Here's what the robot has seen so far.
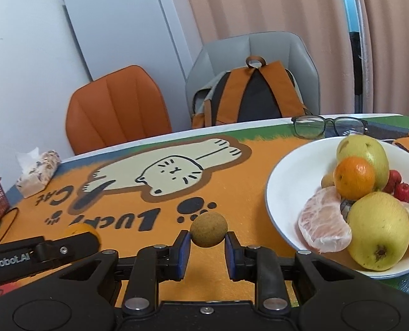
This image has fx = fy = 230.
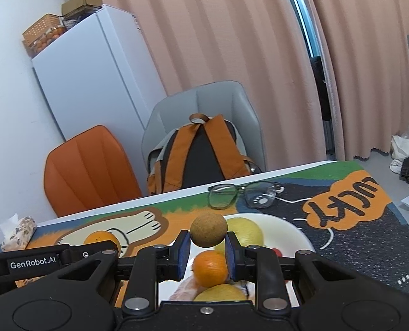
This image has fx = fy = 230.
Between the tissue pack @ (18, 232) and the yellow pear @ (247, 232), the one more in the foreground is the yellow pear.
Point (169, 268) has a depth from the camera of 9.0 cm.
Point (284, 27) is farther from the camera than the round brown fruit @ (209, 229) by 107.9 cm.
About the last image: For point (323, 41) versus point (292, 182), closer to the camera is point (292, 182).
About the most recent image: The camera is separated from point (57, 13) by 114.1 cm.
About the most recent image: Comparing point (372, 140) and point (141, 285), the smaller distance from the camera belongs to point (141, 285).
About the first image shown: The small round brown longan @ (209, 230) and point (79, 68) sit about 124.0 cm from each other.
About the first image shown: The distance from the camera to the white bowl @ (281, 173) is 25.7 cm.
